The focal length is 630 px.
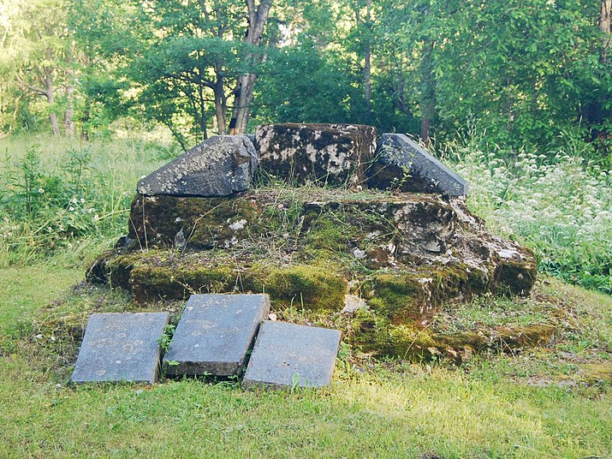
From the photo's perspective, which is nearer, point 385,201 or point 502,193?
point 385,201

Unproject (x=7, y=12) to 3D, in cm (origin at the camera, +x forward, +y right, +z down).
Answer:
(2600, -1232, -895)

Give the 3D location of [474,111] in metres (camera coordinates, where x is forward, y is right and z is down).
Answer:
(16.55, 4.45, -3.10)

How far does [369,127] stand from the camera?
6176 millimetres

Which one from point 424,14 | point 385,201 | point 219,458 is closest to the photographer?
point 219,458

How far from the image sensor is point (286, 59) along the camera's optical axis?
18051 millimetres

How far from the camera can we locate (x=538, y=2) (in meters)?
14.4

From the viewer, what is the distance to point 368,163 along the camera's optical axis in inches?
240

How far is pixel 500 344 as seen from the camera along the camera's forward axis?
454cm

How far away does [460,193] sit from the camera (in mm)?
5956

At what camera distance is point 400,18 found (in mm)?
18187

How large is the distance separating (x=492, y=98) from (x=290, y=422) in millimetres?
14696

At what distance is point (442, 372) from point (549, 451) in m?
1.10

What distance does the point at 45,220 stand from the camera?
29.1 ft

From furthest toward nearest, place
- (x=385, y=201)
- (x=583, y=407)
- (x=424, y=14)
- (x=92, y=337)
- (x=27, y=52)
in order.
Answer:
(x=27, y=52) > (x=424, y=14) > (x=385, y=201) > (x=92, y=337) > (x=583, y=407)

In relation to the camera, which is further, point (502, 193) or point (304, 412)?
point (502, 193)

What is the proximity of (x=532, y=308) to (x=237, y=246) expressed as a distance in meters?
2.56

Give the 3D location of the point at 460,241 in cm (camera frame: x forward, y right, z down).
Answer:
(552, 136, 10)

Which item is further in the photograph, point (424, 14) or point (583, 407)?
point (424, 14)

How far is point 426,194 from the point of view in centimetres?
587

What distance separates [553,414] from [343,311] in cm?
169

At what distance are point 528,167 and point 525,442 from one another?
7.57 metres

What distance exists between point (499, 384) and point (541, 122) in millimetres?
12493
